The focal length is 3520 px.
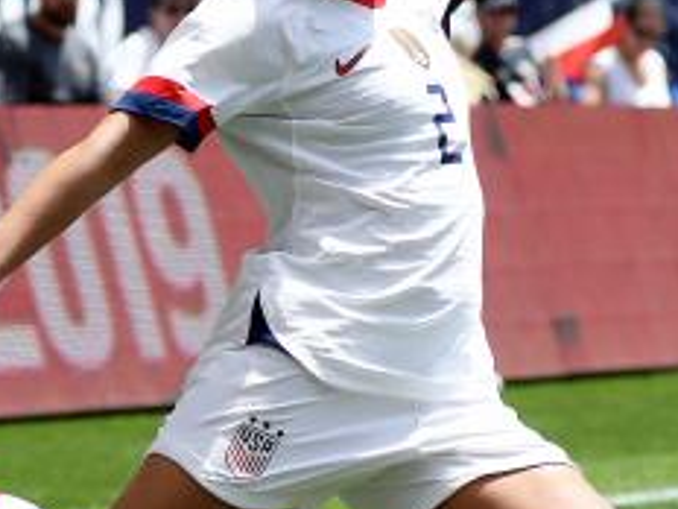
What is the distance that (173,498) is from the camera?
19.0 ft

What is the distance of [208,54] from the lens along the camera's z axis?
5685mm

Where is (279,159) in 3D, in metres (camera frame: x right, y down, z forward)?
(-0.10, -0.16, 5.80)

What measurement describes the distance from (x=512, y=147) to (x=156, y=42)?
5.87 feet

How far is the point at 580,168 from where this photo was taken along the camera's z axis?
1722cm

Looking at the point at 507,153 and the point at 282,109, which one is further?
the point at 507,153

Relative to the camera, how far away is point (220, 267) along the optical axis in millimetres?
15469

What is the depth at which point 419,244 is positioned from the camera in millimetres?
5730

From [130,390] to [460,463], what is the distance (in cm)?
938

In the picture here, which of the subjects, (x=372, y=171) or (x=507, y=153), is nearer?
(x=372, y=171)

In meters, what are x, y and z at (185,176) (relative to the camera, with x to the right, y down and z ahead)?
(-0.67, -0.34, 15.45)

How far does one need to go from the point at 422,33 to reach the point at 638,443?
27.6 ft

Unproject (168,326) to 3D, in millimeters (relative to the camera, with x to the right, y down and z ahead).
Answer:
(-738, 309, 15209)

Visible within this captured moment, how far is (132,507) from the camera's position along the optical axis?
19.2 ft

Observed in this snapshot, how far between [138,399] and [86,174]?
9.45 metres

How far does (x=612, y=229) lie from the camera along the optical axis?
17.3m

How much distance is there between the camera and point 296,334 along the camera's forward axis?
571 cm

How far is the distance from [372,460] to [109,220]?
946 cm

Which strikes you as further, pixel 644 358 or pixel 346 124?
pixel 644 358

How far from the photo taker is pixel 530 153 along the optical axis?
55.6ft

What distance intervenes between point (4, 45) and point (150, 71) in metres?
10.7
